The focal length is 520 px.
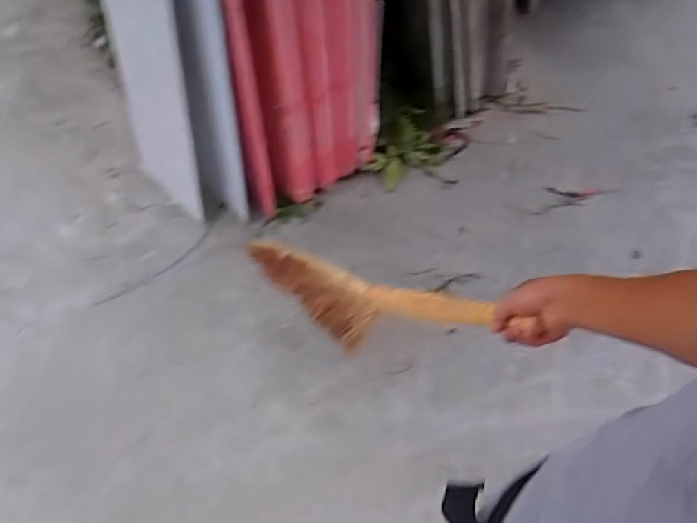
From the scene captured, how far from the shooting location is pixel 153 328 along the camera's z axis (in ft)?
5.083

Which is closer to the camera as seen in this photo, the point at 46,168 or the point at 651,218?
the point at 651,218

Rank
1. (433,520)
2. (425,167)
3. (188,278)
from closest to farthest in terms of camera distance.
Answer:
1. (433,520)
2. (188,278)
3. (425,167)

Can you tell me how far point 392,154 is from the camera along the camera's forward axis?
6.458ft

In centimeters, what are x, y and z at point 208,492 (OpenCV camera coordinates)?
(-37.0, 61.1, 136.9)

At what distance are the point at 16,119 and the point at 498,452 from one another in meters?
2.319

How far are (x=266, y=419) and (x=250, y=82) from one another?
978mm

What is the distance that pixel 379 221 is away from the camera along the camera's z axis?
6.203 feet

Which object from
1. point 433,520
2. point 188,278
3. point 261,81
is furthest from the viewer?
point 188,278

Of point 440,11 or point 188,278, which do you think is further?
point 440,11

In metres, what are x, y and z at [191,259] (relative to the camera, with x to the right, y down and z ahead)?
(-0.521, -0.006, 1.714)

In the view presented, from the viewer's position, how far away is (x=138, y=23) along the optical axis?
5.477 ft

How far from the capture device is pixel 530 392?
150.2 centimetres

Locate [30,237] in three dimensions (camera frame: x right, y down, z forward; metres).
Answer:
(-1.218, -0.091, 1.977)

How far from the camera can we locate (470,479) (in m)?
1.417

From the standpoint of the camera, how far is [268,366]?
5.094 feet

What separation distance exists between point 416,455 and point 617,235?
105.8 centimetres

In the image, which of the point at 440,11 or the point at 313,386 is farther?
the point at 440,11

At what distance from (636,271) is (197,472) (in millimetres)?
1557

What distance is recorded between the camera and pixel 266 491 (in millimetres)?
1384

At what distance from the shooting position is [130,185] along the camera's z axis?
203.1cm

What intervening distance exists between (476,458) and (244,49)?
4.288 ft

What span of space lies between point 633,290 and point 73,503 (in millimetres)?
1407
